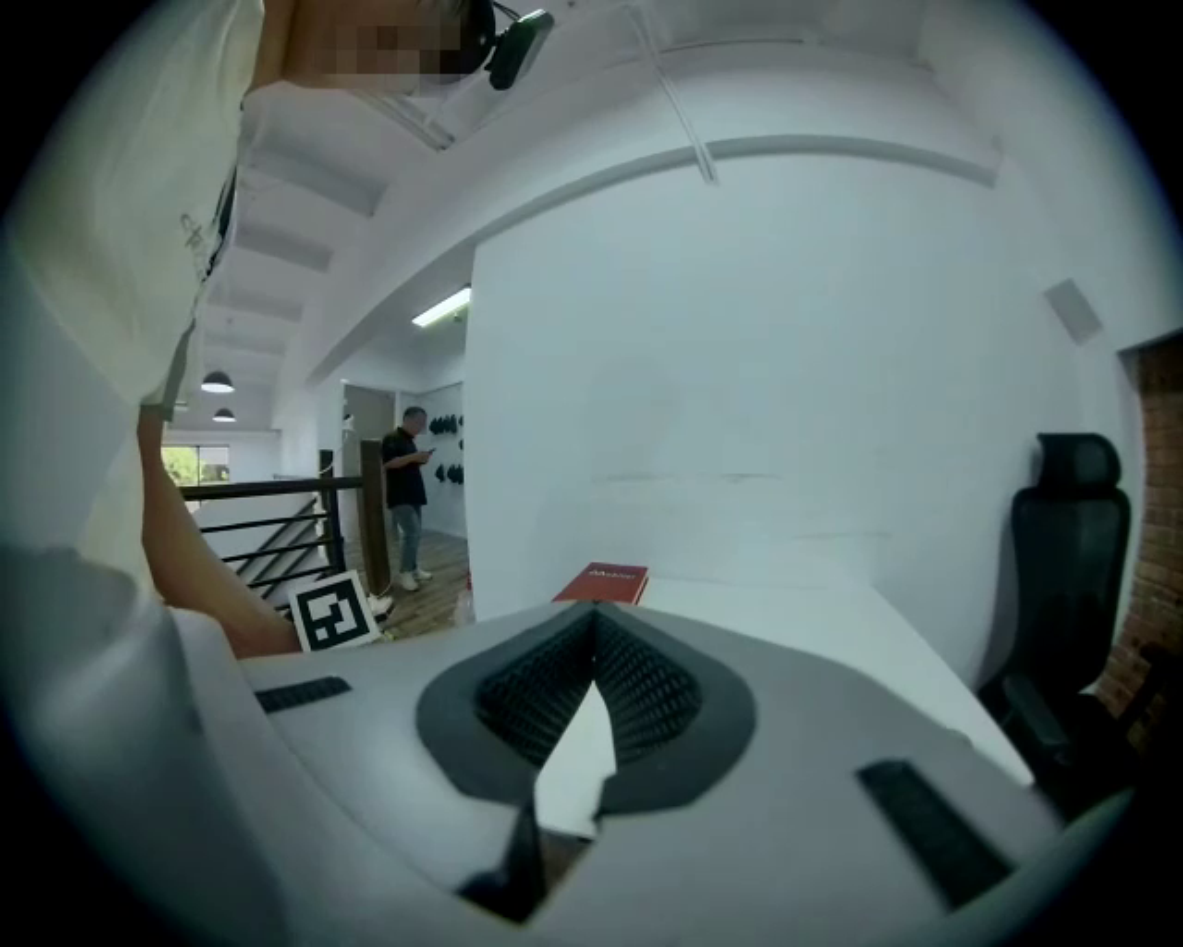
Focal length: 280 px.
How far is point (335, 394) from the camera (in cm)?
307.3
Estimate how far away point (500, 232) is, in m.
0.979
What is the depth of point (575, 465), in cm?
84.4
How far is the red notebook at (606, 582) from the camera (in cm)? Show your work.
Actual size ≈ 18.6 cm
Endpoints: (571, 581), (646, 585)
Size in the image = √((646 − 571)² + (585 − 581)²) = 75 px
Depth = focal length × actual size ÷ size in the image = 280 × 18.6 ÷ 75 = 69.4 cm
